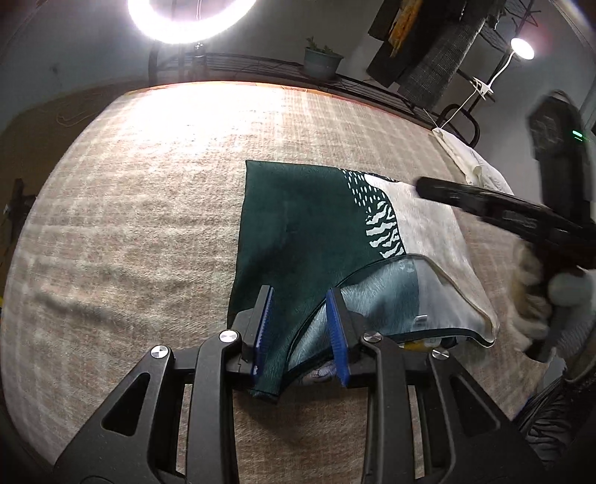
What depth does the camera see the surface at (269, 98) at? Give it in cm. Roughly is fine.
36 centimeters.
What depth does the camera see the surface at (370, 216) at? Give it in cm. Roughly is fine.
22 centimeters.
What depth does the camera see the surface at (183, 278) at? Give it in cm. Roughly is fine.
17 centimeters.
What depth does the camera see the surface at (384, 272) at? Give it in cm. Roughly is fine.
19 centimeters.
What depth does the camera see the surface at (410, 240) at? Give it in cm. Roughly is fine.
22 centimeters.
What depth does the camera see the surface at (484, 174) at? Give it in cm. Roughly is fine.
38 centimeters.
